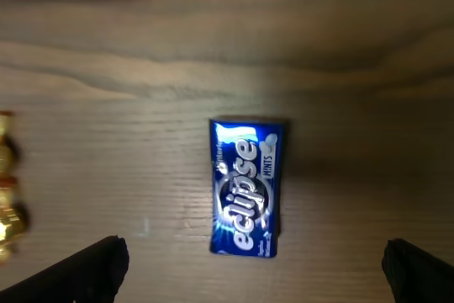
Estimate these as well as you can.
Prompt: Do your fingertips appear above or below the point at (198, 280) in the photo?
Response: Above

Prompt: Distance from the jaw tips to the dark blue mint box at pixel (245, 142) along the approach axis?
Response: Around 5.4 cm

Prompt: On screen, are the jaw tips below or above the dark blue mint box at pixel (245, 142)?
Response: Below

